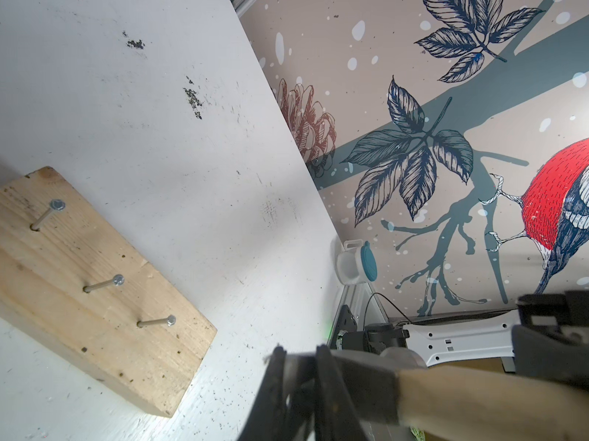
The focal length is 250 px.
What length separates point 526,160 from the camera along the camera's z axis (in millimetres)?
511

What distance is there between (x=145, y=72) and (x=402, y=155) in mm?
547

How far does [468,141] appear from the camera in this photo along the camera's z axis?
53.9 cm

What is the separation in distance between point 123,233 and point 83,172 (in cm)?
6.6

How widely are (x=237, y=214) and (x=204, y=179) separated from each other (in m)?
0.07

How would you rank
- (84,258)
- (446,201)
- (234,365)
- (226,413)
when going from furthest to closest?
(446,201) → (234,365) → (226,413) → (84,258)

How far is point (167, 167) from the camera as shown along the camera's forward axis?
32.4 cm

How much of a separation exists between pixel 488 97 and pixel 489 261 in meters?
0.38

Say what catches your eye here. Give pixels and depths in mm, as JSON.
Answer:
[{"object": "nails", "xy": [104, 284], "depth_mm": 178}]

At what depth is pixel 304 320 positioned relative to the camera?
0.48 m

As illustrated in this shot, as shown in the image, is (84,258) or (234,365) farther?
(234,365)

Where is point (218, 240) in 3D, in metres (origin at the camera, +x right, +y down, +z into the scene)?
(-0.108, 0.027, 0.360)

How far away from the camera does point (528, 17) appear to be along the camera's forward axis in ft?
1.40

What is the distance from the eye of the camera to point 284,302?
44.0 centimetres

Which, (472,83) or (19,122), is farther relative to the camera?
(472,83)

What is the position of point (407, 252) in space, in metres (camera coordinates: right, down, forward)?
(0.331, 0.087, 0.721)

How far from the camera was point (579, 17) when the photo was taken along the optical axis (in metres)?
0.40

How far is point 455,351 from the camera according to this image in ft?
1.35
